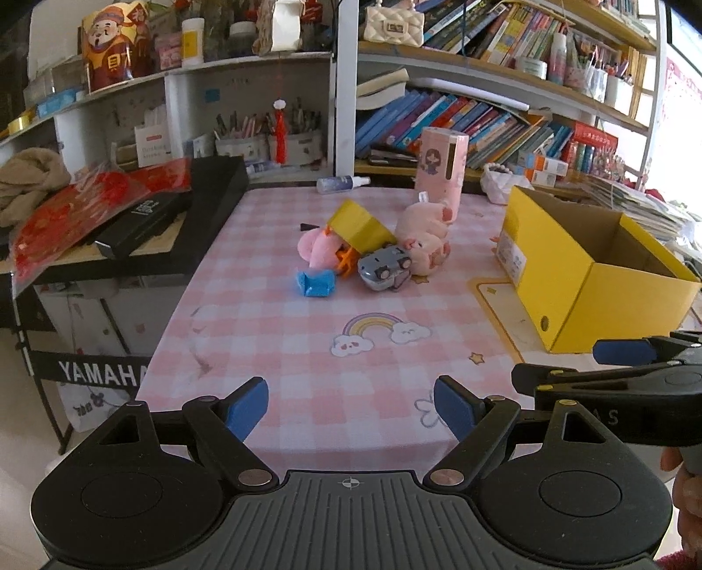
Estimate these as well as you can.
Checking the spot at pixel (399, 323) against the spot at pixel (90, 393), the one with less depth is the spot at pixel (399, 323).
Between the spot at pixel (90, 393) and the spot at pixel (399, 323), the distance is 44.1 inches.
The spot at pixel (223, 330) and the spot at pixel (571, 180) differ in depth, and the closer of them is the spot at pixel (223, 330).
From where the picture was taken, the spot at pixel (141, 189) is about 20.3 inches away.
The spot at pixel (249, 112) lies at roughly 31.7 inches from the camera.
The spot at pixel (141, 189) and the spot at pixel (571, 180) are 43.9 inches apart.
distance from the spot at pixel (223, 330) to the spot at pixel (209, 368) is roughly 2.1 inches
